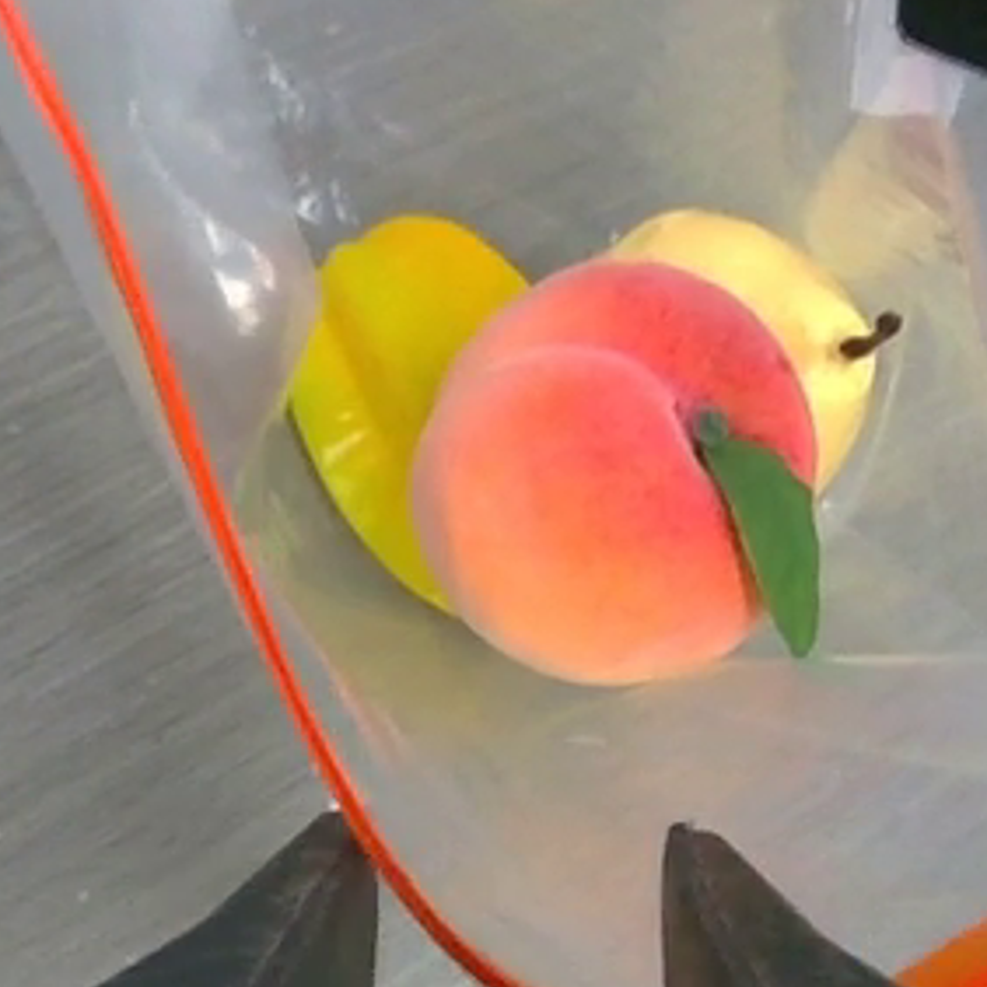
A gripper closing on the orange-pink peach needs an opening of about 0.056 m.
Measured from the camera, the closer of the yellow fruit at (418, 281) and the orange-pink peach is the orange-pink peach.
